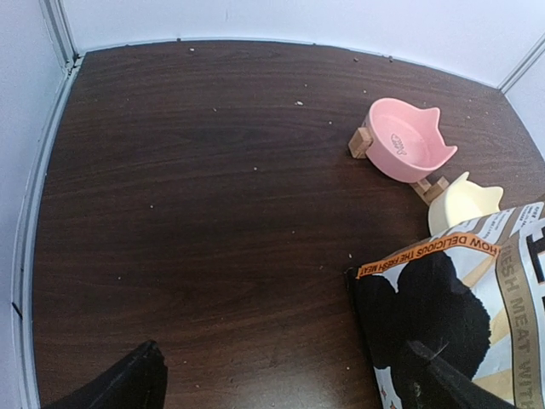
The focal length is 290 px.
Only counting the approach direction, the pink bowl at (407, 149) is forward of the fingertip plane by 326 millimetres.
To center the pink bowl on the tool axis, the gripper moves 181 millimetres right and 13 millimetres up.
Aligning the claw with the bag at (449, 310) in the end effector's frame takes 109 millimetres right and 37 millimetres down.
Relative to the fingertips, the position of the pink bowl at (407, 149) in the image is higher.
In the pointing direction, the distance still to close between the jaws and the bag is 56 millimetres.
